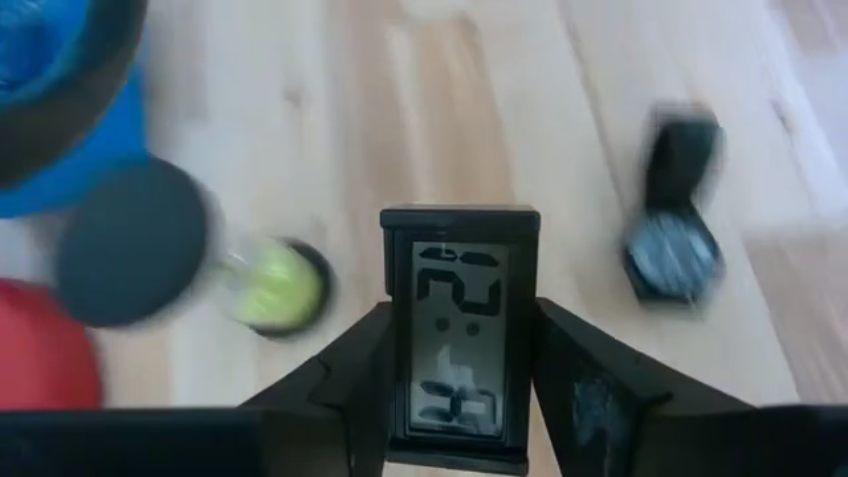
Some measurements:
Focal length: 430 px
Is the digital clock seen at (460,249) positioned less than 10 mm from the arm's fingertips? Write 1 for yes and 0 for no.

0

